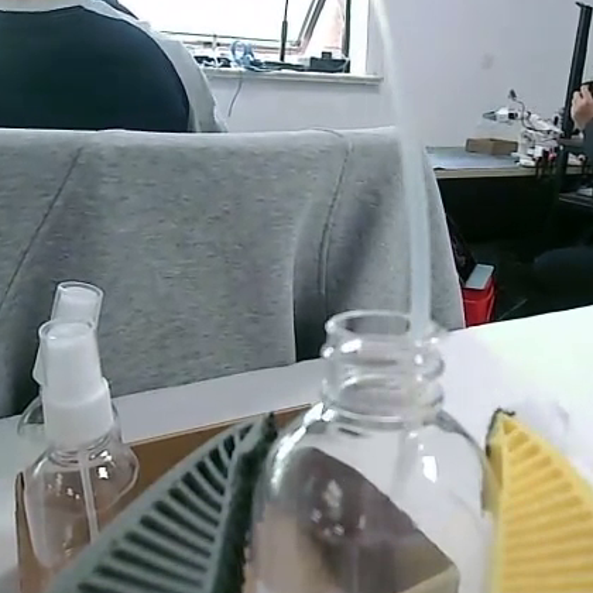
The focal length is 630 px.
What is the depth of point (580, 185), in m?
2.246
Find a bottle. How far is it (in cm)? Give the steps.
Location: (374, 503)
Edges: (263, 474), (490, 474)
Apparent size = 490 - 263 = 227 px
Physical size ≈ 3.8 cm
Depth = focal length * physical size / apparent size = 630 * 3.8 / 227 = 10.5 cm
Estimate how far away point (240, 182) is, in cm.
45.8
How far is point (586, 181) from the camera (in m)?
2.227
